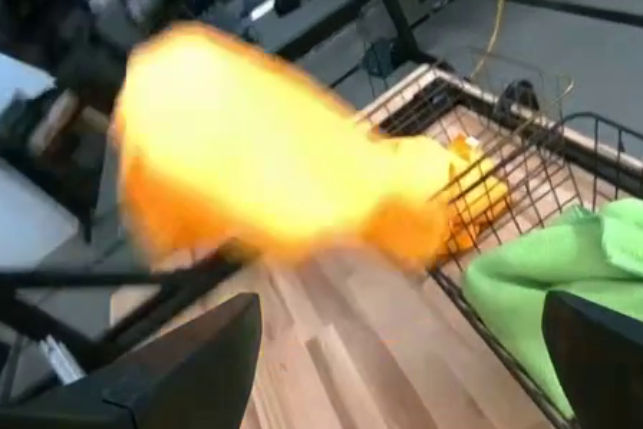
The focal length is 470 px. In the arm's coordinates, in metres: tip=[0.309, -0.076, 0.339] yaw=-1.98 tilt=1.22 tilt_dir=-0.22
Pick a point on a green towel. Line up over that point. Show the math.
Green towel: pixel (619, 254)
Where the gripper would land: below the image
Error right in the image ≈ 0.084 m
Error up in the image ≈ 0.158 m
Image right, in the arm's axes = (cos(yaw), sin(yaw)) = (cos(-1.98), sin(-1.98)) = (-0.398, -0.917)
Image up, in the arm's axes = (-sin(yaw), cos(yaw)) = (0.917, -0.398)
Move = error right × image right + error up × image up = 0.084 × (-0.398, -0.917) + 0.158 × (0.917, -0.398) = (0.111, -0.140) m
New position = tip + move = (0.309, -0.076) + (0.111, -0.140) = (0.420, -0.216) m
Length of the move = √(0.111² + (-0.140)²) = 0.179 m
Lined up before moving (within 0.02 m)? 0.179 ≥ 0.02, so no
